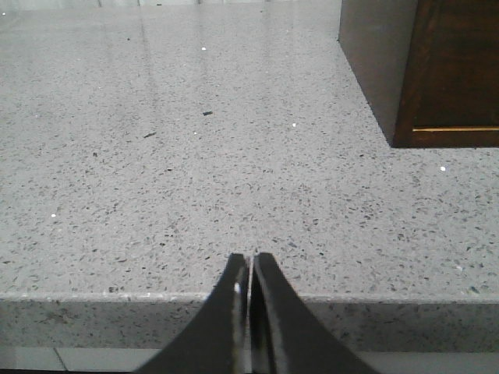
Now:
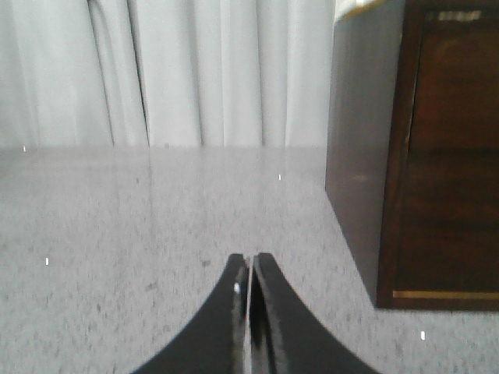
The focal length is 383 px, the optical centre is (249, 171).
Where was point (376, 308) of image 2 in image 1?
[392, 147]
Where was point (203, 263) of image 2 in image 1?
[206, 114]
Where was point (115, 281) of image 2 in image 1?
[112, 132]
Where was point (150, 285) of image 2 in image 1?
[149, 135]
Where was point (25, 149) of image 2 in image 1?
[4, 14]
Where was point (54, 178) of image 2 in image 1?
[39, 39]
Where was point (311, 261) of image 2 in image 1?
[322, 108]
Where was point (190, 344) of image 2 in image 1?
on the gripper
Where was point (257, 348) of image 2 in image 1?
on the gripper
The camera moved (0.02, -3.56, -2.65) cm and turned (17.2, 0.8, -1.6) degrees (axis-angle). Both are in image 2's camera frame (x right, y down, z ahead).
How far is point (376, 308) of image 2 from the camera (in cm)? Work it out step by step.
In image 1: (392, 147)
Lens distortion: small
Corrected for the turn = (392, 147) rotated by (-17.2, -0.8, 1.6) degrees = (389, 268)
Shift in y = 268 - 308 = -40 px
Pixels from centre = 268 - 171 = 97 px
Depth = (focal length * move down - pixels from centre * move ahead) / shift = (383 * (-3.56) - 97 * (-2.65)) / (-40) = (-1363.48 - (-257.05)) / (-40) = -1106.43 / (-40) = 27.7 cm
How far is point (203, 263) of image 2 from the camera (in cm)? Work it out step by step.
In image 1: (206, 114)
Lens distortion: small
Corrected for the turn = (206, 114) rotated by (-17.2, -0.8, 1.6) degrees = (201, 229)
Shift in y = 229 - 263 = -34 px
Pixels from centre = 229 - 171 = 58 px
Depth = (focal length * move down - pixels from centre * move ahead) / shift = (383 * (-3.56) - 58 * (-2.65)) / (-34) = (-1363.48 - (-153.7)) / (-34) = -1209.78 / (-34) = 35.6 cm
